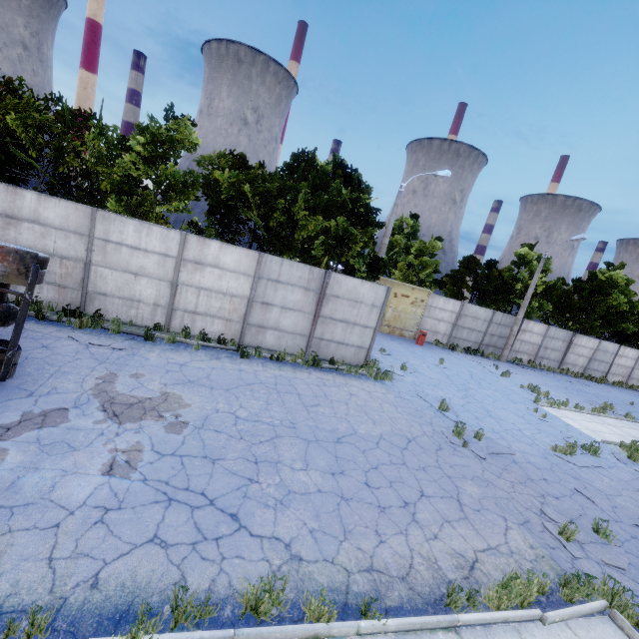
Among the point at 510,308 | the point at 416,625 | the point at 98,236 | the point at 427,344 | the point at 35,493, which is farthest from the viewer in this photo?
the point at 510,308

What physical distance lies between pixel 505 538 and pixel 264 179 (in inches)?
646

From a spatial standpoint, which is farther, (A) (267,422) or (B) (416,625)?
(A) (267,422)

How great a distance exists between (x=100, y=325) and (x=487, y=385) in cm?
1795

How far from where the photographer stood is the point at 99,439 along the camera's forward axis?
19.2ft

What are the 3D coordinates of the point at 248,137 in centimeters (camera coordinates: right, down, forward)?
(-1723, -4399, 7712)

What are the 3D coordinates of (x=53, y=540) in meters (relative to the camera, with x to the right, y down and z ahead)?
(-3.34, 2.78, 4.02)

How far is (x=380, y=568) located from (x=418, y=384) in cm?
990

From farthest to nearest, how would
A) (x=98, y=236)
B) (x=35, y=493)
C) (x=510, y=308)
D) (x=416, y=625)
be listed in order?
(x=510, y=308) > (x=98, y=236) > (x=35, y=493) > (x=416, y=625)

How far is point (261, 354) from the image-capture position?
1210cm

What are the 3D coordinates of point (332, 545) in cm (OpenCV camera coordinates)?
(21, 357, 505)

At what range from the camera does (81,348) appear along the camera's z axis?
29.4ft

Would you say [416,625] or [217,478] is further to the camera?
[217,478]

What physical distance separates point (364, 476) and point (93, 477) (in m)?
5.01

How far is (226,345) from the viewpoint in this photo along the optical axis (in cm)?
1181

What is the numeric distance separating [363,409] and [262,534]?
5.73m

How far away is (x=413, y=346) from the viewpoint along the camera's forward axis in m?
21.9

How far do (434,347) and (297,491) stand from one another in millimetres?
19838

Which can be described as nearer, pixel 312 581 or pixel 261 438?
pixel 312 581

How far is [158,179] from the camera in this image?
1194cm

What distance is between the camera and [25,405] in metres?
6.18

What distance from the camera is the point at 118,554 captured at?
13.3 feet

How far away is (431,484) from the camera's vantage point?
730cm
